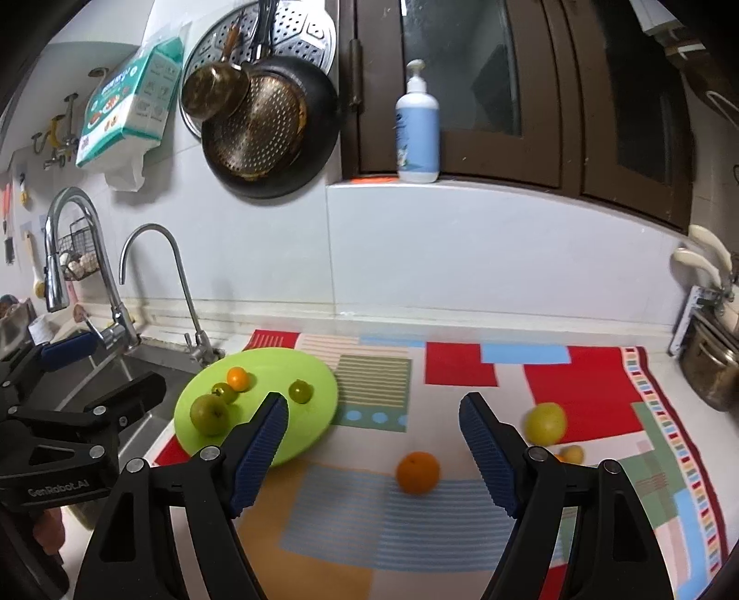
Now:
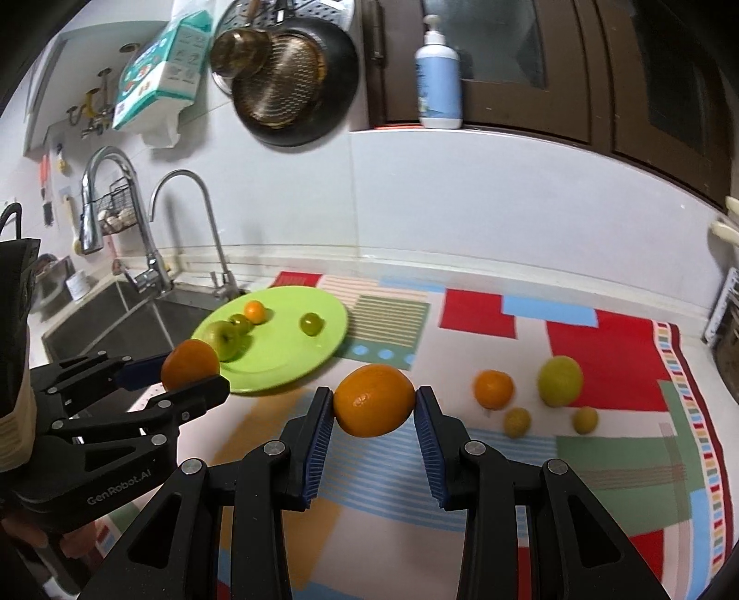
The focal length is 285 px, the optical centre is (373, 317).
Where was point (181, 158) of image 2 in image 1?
[145, 203]
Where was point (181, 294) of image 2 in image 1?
[150, 351]
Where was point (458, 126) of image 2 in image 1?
[436, 178]
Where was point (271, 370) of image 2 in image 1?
hidden
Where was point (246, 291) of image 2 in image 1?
[220, 351]
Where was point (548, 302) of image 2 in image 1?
[523, 345]
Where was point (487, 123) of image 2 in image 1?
[462, 173]
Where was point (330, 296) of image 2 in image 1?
[314, 359]
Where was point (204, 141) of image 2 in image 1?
[170, 186]
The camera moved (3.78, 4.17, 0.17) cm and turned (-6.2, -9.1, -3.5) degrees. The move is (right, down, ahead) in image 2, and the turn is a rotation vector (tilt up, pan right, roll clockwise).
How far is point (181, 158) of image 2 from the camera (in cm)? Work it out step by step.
In image 1: (145, 203)
Lens distortion: too large to triangulate
Depth by eye ≈ 44.5 cm
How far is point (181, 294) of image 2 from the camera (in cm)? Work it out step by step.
In image 1: (150, 351)
Lens distortion: too large to triangulate
Depth by eye ≈ 53.3 cm
